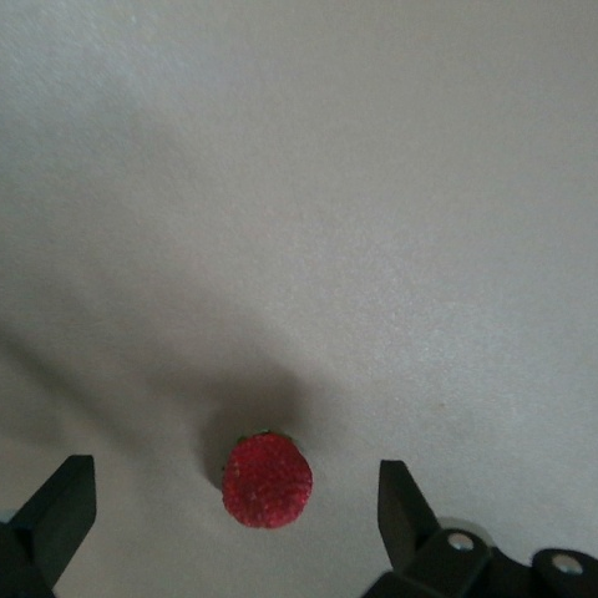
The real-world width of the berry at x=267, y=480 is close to 3 centimeters.
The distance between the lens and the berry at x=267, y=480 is 15 centimeters.
